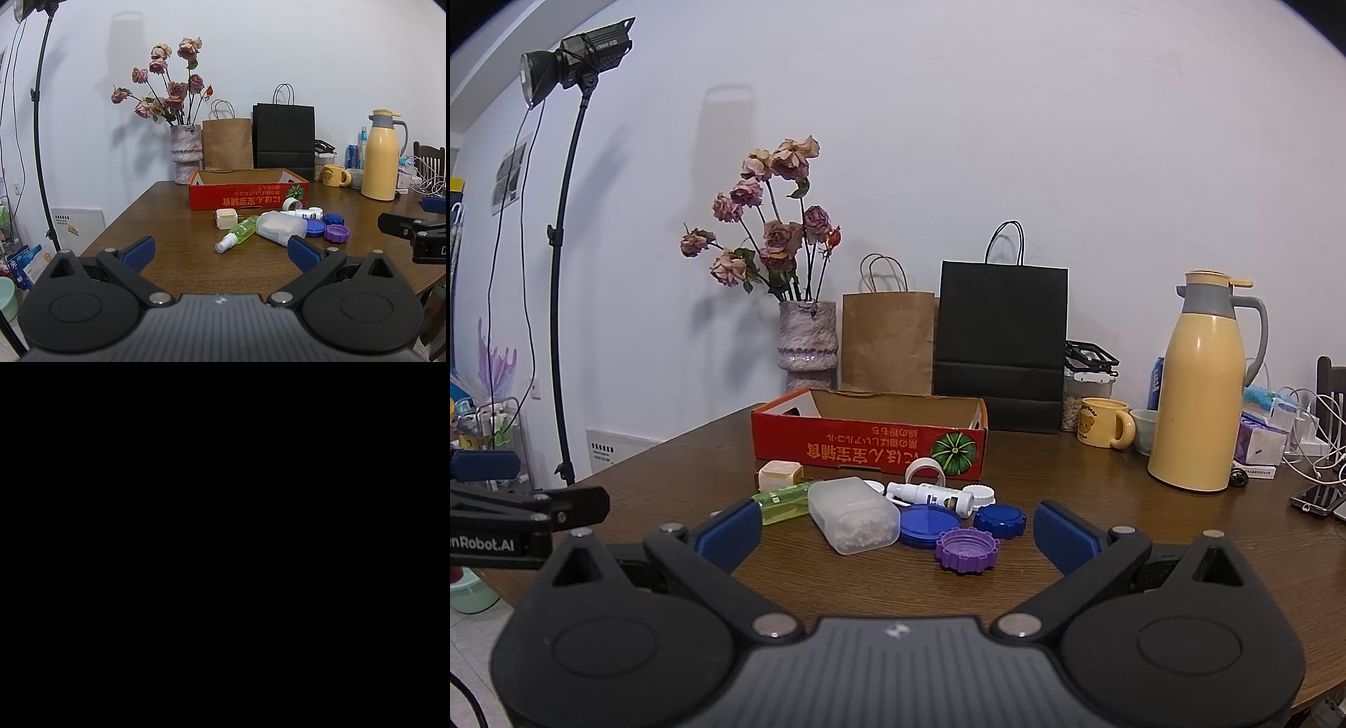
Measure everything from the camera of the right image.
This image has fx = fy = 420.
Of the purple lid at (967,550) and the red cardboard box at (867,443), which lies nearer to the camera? The purple lid, by the look of it.
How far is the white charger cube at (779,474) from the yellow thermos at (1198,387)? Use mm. Roughly 551 mm.
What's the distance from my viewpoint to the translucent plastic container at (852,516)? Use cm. Around 34.9 cm.
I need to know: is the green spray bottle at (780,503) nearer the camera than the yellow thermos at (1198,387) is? yes
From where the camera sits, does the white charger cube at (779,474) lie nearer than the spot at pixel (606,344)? yes
